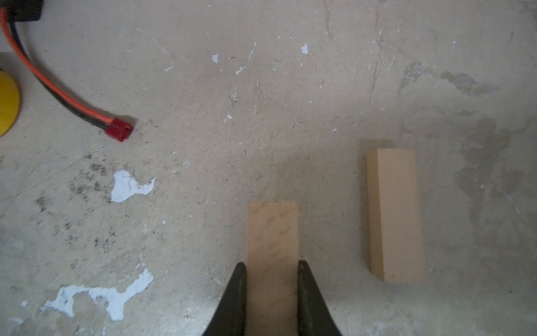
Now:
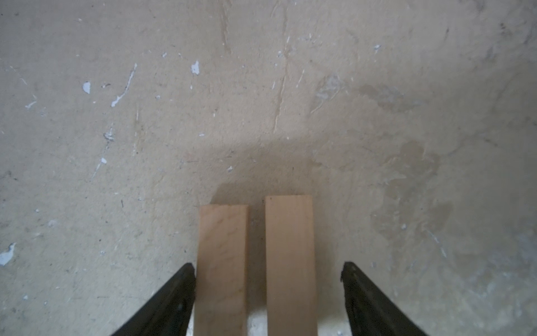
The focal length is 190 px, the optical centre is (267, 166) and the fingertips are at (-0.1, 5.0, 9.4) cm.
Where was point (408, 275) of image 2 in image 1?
[488, 226]
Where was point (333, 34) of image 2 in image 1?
[417, 30]
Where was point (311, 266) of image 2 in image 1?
[416, 205]
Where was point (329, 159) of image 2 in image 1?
[417, 128]
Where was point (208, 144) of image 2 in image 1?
[316, 110]
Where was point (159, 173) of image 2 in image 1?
[276, 130]
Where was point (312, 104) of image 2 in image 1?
[402, 84]
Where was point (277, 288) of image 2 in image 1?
[390, 223]
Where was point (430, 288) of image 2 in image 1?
[507, 239]
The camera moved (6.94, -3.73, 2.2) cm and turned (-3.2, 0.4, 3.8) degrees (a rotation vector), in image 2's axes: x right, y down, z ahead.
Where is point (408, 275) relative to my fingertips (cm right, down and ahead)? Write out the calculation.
Match in image 1: (488, 226)
Lens distortion: small
With the camera's turn undone = (488, 226) rotated by (3.2, -0.4, -3.8) degrees = (485, 200)
Parallax in x = 485 - 408 = 77 px
Pixels from centre = 485 - 267 = 218 px
Depth = (focal length × move right - pixels from centre × move ahead) / parallax = (190 × 6.94 - 218 × 2.2) / 77 = (1318.6 - 479.6) / 77 = 839 / 77 = 10.9 cm
Right of the camera ≈ 8.1 cm
Down from the camera ≈ 5.9 cm
From the fingertips = (right, down, depth) - fingertips = (8.1, 5.9, 10.9) - (-0.1, 5.0, 9.4) = (8.2, 0.9, 1.5) cm
Between the fingers? no
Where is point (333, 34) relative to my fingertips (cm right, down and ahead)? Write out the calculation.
Match in image 1: (417, 30)
Lens distortion: small
With the camera's turn undone = (417, 30) rotated by (3.2, -0.4, -3.8) degrees = (411, 4)
Parallax in x = 411 - 333 = 78 px
Pixels from centre = 411 - 267 = 144 px
Depth = (focal length × move right - pixels from centre × move ahead) / parallax = (190 × 6.94 - 144 × 2.2) / 78 = (1318.6 - 316.8) / 78 = 1001.8 / 78 = 12.8 cm
Right of the camera ≈ 4.4 cm
Down from the camera ≈ -8.4 cm
From the fingertips = (right, down, depth) - fingertips = (4.4, -8.4, 12.8) - (-0.1, 5.0, 9.4) = (4.5, -13.4, 3.4) cm
Between the fingers? no
